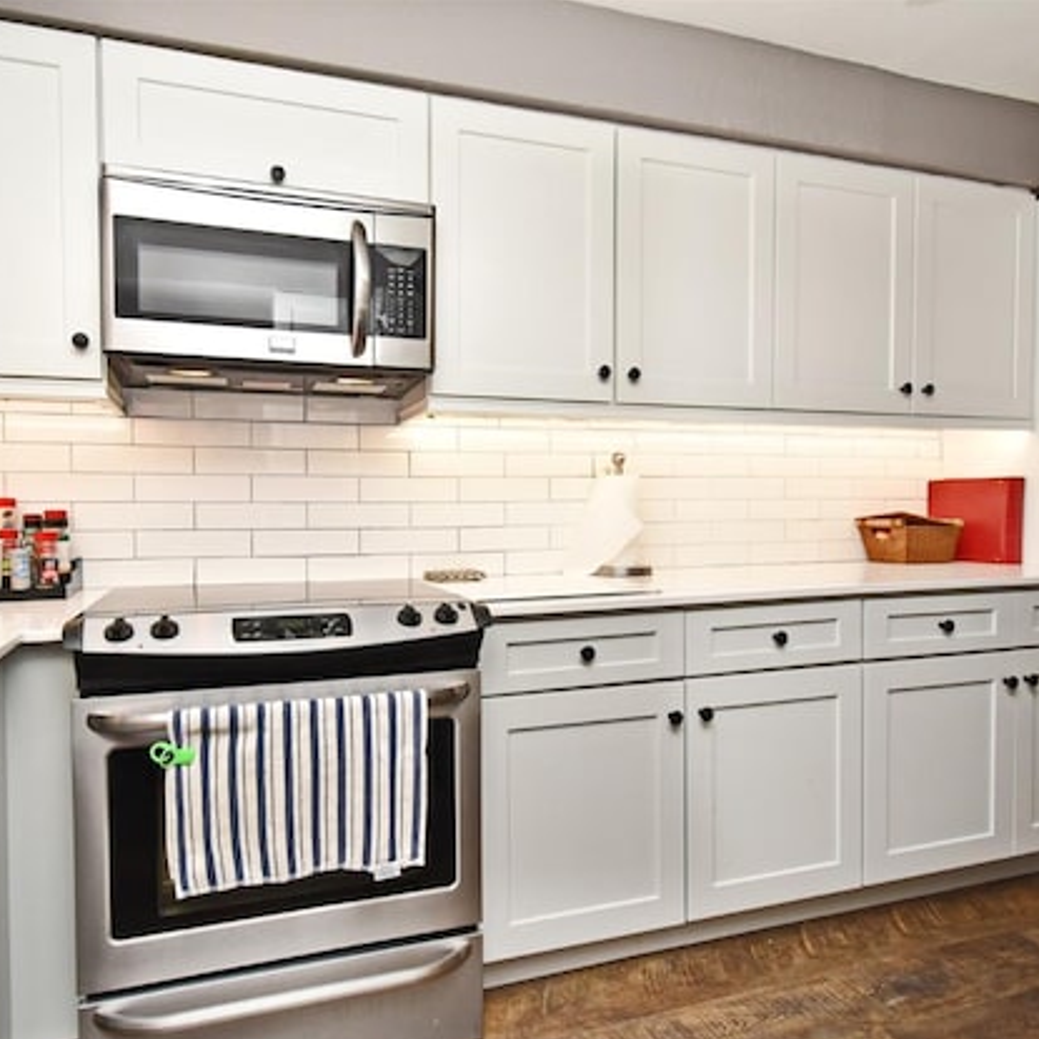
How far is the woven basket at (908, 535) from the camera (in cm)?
266.0
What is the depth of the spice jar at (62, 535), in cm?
193.7
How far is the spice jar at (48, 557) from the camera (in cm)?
187.9
